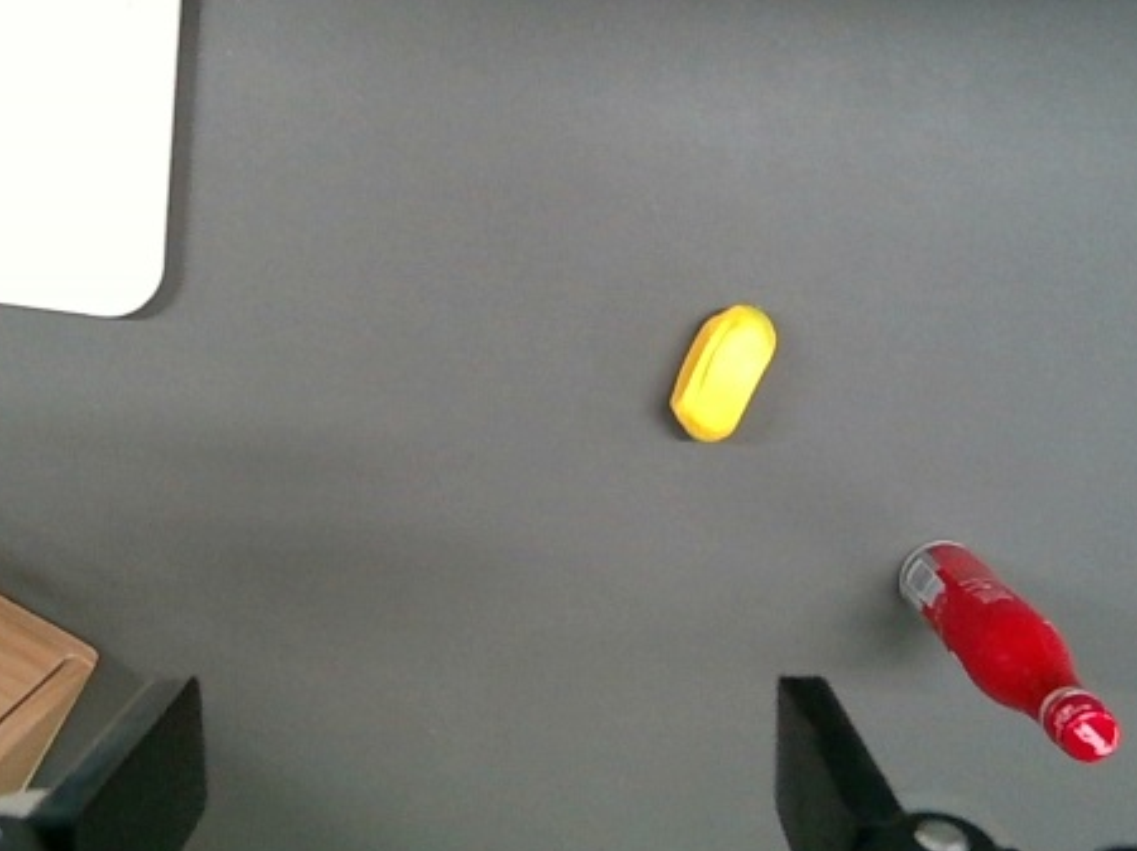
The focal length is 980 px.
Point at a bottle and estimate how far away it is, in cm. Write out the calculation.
Location: (1014, 652)
Edges: (978, 687), (1044, 621)
Apparent size = √((1044 - 978)² + (687 - 621)²) = 93 px
True size ≈ 4.9 cm
Depth = focal length × true size / apparent size = 980 × 4.9 / 93 = 51.6 cm
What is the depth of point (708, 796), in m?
0.65
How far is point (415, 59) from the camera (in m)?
0.57
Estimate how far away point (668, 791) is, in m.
0.65
